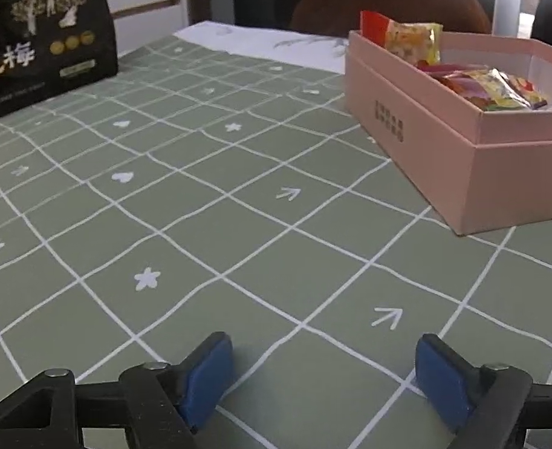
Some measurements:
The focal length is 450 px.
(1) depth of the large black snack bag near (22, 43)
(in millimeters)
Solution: 437 millimeters.
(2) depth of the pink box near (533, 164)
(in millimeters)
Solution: 201 millimeters.
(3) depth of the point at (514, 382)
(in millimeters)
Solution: 85 millimeters.
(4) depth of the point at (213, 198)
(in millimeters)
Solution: 261 millimeters.
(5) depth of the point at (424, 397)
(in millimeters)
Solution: 143 millimeters.
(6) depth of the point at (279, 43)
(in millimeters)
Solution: 579 millimeters.
